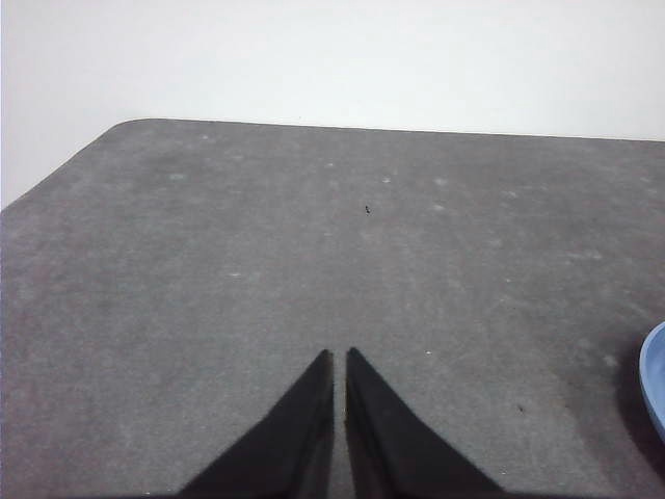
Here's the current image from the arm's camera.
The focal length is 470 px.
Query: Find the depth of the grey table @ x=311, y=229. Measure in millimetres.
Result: 444
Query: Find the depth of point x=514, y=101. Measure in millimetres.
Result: 708
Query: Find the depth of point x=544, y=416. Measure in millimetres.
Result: 270
